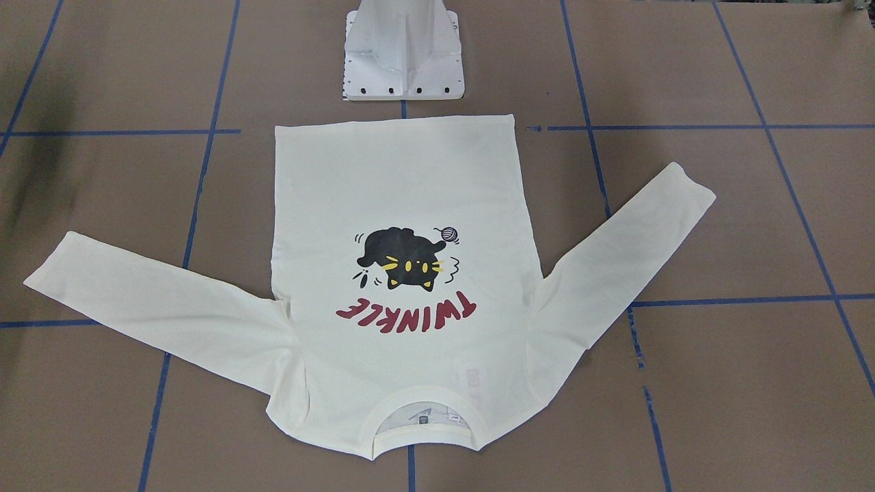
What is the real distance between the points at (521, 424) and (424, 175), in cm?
49.6
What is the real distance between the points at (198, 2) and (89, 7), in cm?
24.6
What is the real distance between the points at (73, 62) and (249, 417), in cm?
88.8
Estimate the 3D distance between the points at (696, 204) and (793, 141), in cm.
31.4
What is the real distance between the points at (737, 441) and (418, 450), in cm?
51.9
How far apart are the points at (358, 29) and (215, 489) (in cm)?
89.6
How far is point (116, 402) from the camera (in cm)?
75.1
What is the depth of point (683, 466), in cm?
74.9
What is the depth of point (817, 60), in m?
1.15
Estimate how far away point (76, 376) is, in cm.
76.5
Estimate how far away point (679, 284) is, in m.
0.88
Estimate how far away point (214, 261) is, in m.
0.85
